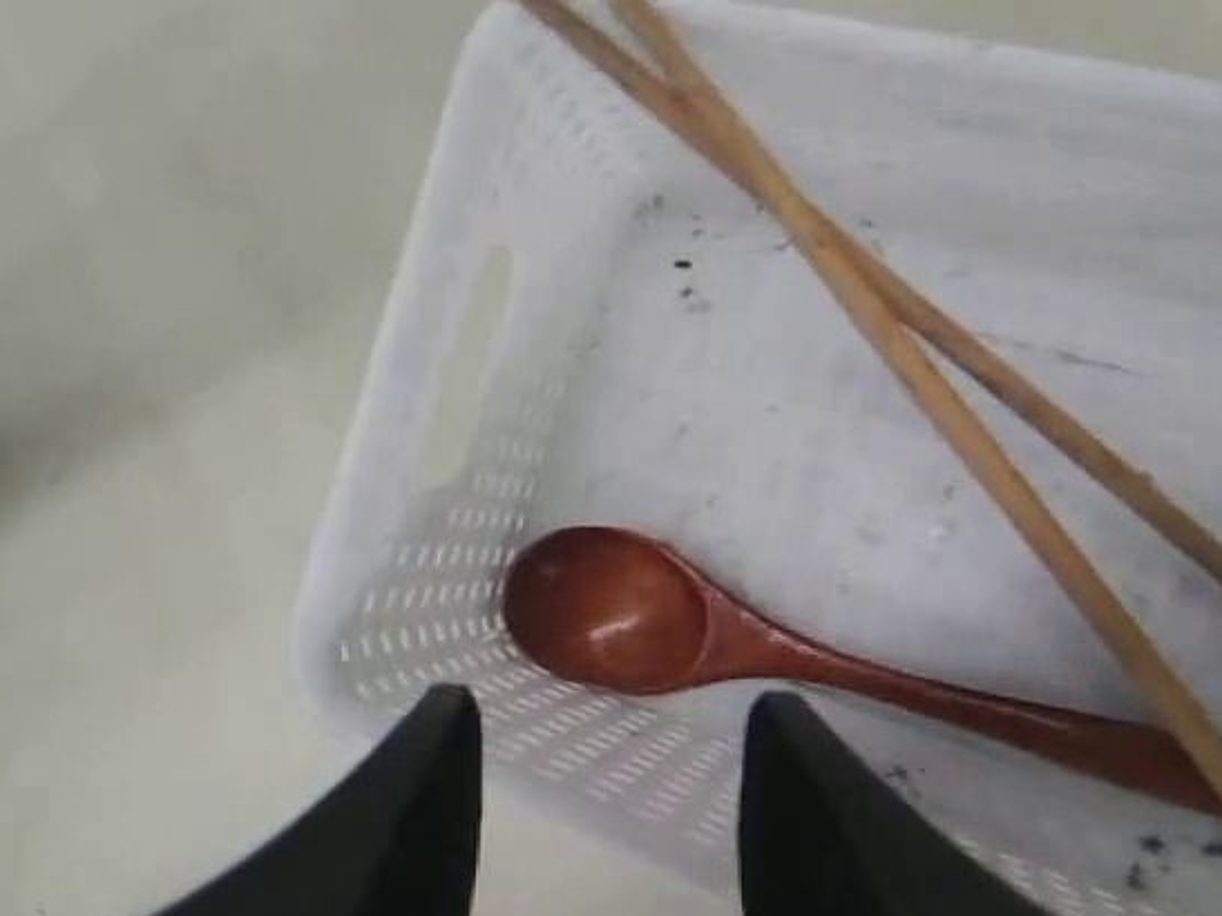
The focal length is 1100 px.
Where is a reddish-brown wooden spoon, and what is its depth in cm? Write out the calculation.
Pixel: (631, 606)
Edges: (503, 585), (1166, 732)
Size in the image = √((1166 - 503)² + (732 - 585)²) = 679 px
Real size ≈ 15.4 cm
Distance = focal length × real size / size in the image = 1100 × 15.4 / 679 = 24.9 cm
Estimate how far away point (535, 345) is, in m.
0.28
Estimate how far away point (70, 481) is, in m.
0.33
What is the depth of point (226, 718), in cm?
30.7
